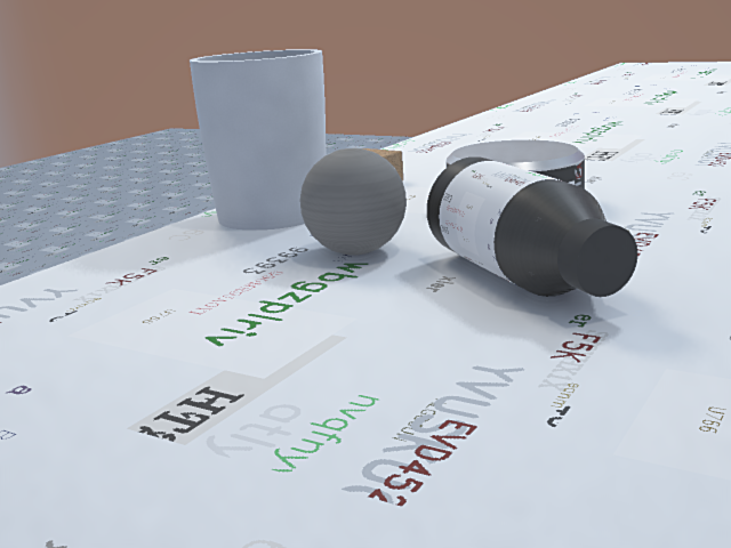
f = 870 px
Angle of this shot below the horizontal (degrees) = 18
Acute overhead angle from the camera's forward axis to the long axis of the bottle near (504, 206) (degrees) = 21
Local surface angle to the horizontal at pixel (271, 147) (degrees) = 87
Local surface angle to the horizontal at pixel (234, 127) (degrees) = 87
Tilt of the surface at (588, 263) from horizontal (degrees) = 90
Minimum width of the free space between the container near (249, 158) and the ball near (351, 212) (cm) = 4.4
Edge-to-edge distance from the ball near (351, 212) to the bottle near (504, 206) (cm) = 1.5
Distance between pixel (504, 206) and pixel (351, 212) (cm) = 8.8
